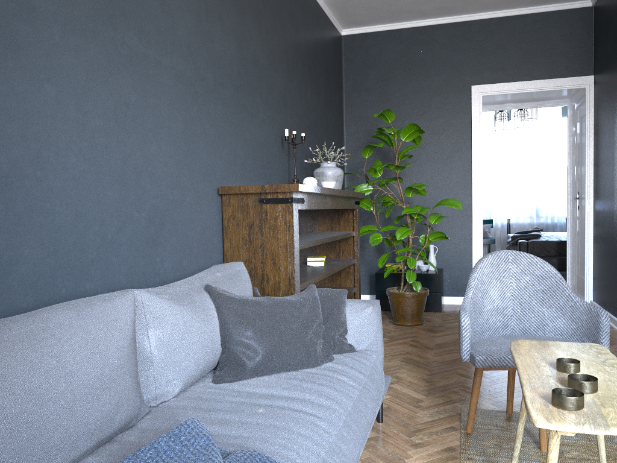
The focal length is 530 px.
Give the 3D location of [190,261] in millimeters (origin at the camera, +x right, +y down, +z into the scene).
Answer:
(-574, 107, 2605)

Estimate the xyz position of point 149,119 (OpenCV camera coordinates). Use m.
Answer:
(-0.68, -0.51, 2.28)

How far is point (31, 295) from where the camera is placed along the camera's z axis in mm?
1645

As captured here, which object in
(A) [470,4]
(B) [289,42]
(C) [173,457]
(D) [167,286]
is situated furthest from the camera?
(A) [470,4]

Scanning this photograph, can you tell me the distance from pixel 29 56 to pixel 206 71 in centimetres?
122

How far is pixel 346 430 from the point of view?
5.41ft

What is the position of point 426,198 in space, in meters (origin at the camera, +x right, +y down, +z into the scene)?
(1.26, -0.44, 5.73)

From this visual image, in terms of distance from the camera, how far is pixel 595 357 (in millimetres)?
1683

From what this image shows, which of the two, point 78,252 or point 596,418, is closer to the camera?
point 596,418

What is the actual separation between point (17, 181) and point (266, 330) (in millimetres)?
951

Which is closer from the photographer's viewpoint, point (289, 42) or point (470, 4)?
point (289, 42)

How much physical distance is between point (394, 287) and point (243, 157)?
90.0 inches

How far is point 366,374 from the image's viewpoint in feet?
7.00

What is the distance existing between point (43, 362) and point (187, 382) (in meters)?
0.64

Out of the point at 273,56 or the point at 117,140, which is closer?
the point at 117,140

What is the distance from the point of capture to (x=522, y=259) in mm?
2615

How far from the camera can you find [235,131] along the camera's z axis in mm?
3133

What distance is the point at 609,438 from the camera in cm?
234

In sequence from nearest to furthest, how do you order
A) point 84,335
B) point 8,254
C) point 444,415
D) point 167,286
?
point 84,335, point 8,254, point 167,286, point 444,415

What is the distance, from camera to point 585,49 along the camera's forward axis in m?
5.22

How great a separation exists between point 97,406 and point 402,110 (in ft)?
16.5

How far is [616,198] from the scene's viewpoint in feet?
14.6

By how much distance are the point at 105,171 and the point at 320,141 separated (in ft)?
10.5
